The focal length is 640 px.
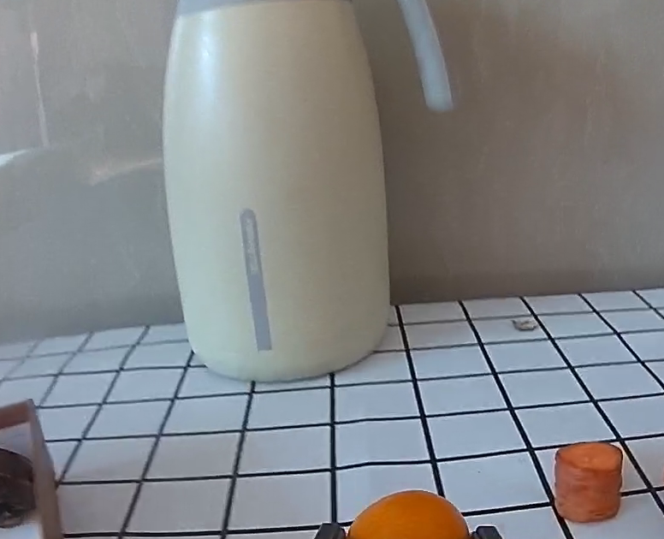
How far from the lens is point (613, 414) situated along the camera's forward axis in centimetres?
31.0

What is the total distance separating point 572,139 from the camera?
18.29 inches

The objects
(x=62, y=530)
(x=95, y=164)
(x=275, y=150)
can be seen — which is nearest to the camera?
(x=62, y=530)

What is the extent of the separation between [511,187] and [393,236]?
9.8 cm

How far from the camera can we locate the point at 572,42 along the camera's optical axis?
44.3cm

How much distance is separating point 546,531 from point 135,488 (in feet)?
0.63

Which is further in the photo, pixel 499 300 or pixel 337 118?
pixel 499 300

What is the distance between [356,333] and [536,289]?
0.624 ft

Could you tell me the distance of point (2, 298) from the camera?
505mm

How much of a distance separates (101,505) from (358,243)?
20.0 cm

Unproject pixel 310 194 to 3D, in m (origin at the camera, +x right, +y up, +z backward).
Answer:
(-0.012, 0.041, -0.345)

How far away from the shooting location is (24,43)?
44.8cm

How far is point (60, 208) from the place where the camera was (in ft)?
1.59

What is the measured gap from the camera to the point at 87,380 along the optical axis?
15.88 inches

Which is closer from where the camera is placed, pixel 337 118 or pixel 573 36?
pixel 337 118

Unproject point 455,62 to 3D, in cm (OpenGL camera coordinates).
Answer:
(8.6, 15.5, -45.2)

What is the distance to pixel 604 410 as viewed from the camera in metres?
0.32

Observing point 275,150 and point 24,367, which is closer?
point 275,150

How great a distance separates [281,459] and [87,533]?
4.01 inches

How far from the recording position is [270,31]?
32.4 cm

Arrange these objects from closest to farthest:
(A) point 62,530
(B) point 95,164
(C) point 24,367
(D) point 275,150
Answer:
(A) point 62,530 < (D) point 275,150 < (C) point 24,367 < (B) point 95,164

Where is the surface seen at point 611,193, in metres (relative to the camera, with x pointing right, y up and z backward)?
(0.219, 0.067, -0.475)

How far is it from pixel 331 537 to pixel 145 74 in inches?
16.22
